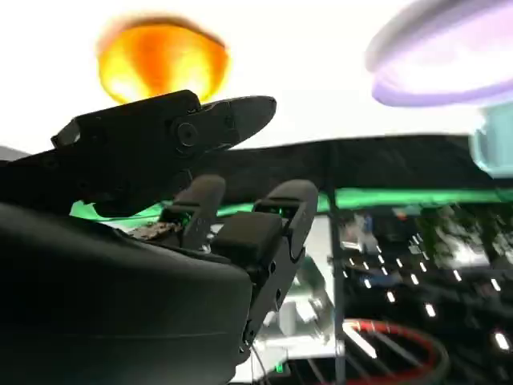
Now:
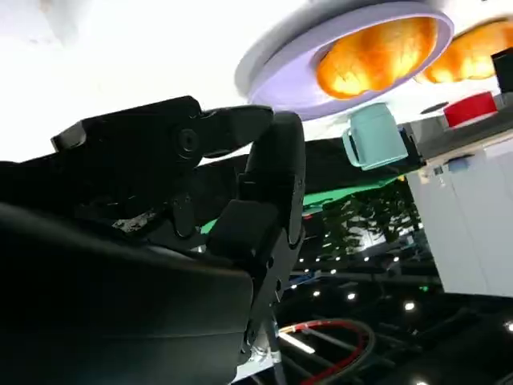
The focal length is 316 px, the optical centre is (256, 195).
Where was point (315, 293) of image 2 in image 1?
[390, 297]
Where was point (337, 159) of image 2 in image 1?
[453, 159]
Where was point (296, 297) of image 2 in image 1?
[366, 295]
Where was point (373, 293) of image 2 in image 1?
[457, 314]
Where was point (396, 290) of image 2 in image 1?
[487, 318]
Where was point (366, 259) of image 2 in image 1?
[459, 279]
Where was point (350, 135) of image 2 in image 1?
[482, 133]
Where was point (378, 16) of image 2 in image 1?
out of view
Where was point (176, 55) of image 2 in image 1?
[314, 19]
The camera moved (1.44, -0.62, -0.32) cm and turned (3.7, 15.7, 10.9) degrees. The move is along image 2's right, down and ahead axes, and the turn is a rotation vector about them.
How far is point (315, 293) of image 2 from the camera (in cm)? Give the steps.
Match in image 1: (390, 297)
Lens distortion: small
Corrected for the turn = (390, 297) rotated by (-3.7, -15.7, -10.9) degrees = (316, 293)
Disparity in x = 316 − 315 = 1 px, too small to triangulate
Depth ≈ 465.0 cm
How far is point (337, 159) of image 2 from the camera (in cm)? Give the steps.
Match in image 1: (453, 159)
Lens distortion: small
Corrected for the turn = (453, 159) rotated by (-3.7, -15.7, -10.9) degrees = (341, 158)
Disparity in x = 341 − 337 = 4 px, too small to triangulate
Depth ≈ 101.8 cm
